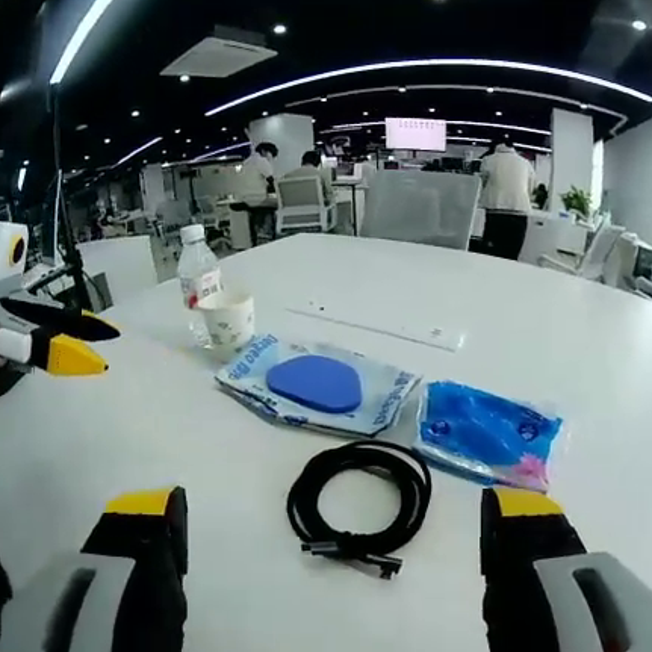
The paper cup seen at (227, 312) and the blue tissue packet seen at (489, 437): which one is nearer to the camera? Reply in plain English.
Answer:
Should be the blue tissue packet.
